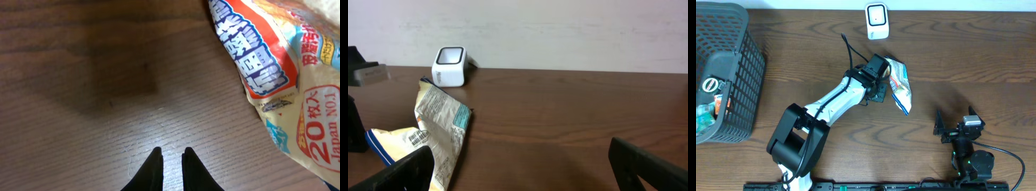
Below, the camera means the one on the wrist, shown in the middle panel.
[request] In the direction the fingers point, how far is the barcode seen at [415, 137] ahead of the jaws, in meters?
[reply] 0.096
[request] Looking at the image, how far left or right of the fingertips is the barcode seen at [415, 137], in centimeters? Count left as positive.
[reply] +12.4
